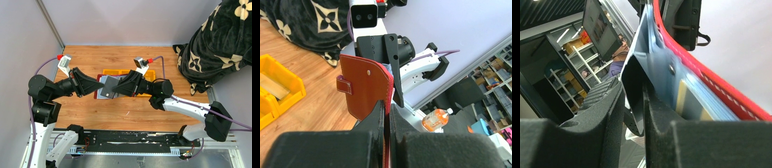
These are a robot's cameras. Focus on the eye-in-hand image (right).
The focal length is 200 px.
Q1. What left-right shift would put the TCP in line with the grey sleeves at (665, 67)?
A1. Right by 2.0 centimetres

